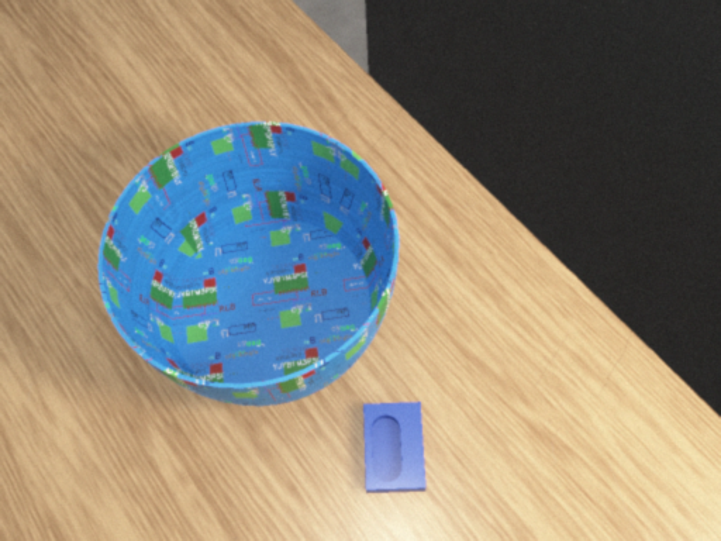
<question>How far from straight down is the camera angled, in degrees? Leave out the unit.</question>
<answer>27</answer>
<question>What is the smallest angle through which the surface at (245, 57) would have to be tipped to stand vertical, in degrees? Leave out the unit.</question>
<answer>90</answer>
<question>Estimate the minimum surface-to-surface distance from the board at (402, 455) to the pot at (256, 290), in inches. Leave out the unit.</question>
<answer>1.2</answer>
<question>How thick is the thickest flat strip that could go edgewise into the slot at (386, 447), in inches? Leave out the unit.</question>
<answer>0.9</answer>
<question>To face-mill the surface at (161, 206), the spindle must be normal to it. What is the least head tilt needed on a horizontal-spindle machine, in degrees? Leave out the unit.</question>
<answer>9</answer>
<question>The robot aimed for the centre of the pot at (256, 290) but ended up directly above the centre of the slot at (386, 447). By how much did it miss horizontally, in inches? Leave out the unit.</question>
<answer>6.6</answer>
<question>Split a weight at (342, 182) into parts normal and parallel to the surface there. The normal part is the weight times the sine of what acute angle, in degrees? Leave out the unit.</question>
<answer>9</answer>
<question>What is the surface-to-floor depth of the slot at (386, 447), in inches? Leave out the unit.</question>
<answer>0.4</answer>
